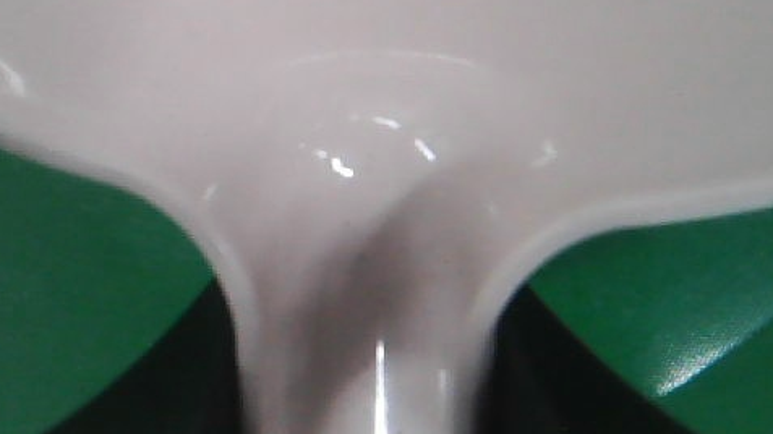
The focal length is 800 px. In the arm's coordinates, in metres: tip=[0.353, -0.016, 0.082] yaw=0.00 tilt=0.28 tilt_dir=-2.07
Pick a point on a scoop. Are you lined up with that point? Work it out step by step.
Scoop: pixel (405, 42)
Going straight down, the gripper lands at: (365, 299)
Gap right in the picture ≈ 0.003 m
Gap up in the picture ≈ 0.033 m
Picture right, in the arm's axes = (cos(yaw), sin(yaw)) = (cos(0.00), sin(0.00)) = (1.000, 0.000)
Picture up, in the arm's axes = (-sin(yaw), cos(yaw)) = (0.000, 1.000)
Move = gap right × picture right + gap up × picture up = 0.003 × (1.000, 0.000) + 0.033 × (0.000, 1.000) = (0.003, 0.033) m
Goal = tip + move = (0.353, -0.016) + (0.003, 0.033) = (0.356, 0.017) m
Length of the move = √(0.003² + 0.033²) = 0.033 m
Lined up (within 0.02 m)? 0.033 ≥ 0.02, so no
